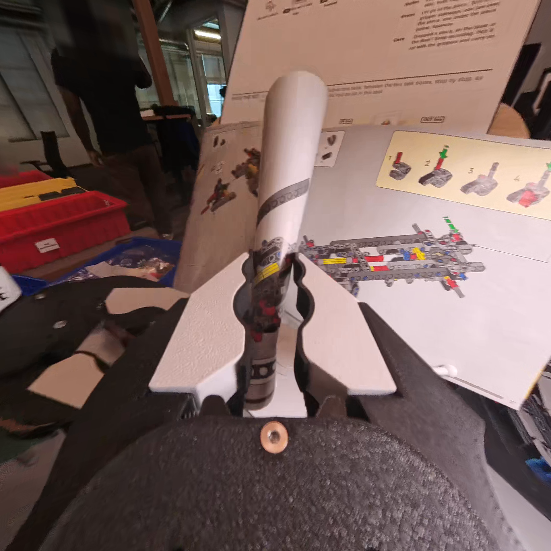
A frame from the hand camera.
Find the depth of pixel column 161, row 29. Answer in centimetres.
431.3
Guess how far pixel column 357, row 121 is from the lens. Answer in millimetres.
217
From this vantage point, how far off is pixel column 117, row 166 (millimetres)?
1773
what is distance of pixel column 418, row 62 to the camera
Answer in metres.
0.192
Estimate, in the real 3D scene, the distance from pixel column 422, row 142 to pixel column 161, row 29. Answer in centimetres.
649.9
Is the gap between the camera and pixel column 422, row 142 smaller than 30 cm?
Yes.
